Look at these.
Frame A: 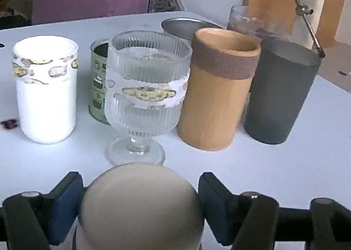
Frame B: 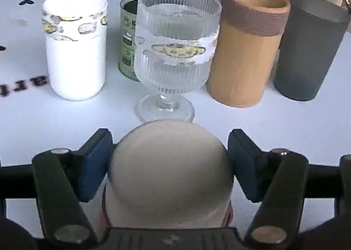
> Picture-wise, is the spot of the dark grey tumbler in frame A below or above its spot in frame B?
below
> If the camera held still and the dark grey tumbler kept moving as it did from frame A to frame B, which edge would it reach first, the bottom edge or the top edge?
the top edge
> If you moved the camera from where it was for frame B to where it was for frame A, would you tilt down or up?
up
